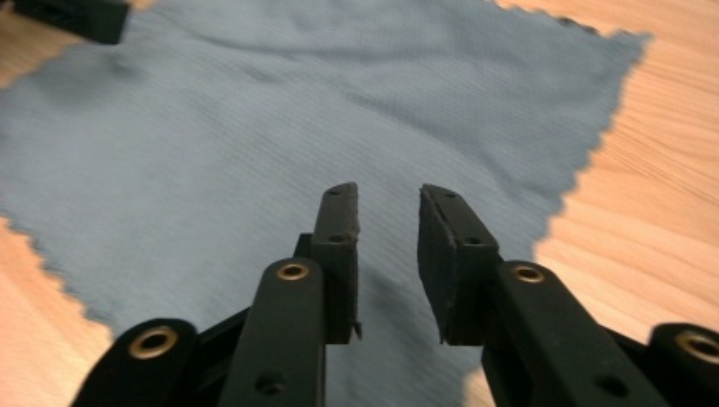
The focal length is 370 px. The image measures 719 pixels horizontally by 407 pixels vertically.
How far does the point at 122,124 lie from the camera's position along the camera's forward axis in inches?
6.60

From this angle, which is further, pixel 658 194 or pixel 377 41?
pixel 377 41

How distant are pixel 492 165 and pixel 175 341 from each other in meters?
0.133

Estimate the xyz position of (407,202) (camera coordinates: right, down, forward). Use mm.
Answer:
(19, 0, 144)

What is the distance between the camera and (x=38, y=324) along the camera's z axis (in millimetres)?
122

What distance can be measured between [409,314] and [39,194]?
154mm

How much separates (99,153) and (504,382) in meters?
0.175

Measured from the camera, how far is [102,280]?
5.09 inches

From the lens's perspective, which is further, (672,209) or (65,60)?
(65,60)

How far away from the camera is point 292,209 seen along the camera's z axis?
143 mm

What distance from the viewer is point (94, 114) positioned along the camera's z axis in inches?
6.74

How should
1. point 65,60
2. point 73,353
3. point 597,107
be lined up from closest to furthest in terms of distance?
1. point 73,353
2. point 597,107
3. point 65,60

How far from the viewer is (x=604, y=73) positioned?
0.595 ft

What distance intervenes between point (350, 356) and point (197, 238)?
7.1cm

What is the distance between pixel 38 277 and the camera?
13.0 cm

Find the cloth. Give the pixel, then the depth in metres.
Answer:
[255, 128], 0.165 metres

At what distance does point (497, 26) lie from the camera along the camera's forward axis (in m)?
0.202

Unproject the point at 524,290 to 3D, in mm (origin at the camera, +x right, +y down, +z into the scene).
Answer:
(30, 16, 65)
